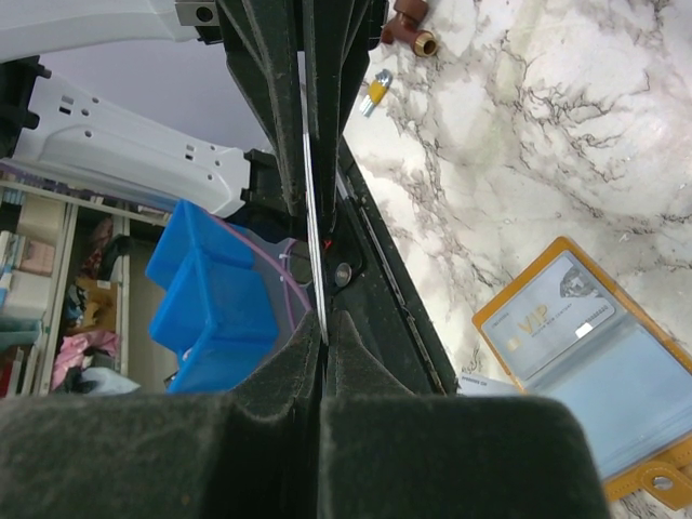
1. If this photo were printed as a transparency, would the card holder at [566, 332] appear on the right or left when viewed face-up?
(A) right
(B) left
(A)
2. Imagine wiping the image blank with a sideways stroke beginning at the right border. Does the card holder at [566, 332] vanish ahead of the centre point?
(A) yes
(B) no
(A)
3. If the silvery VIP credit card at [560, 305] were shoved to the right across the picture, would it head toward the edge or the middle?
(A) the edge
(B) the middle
(A)
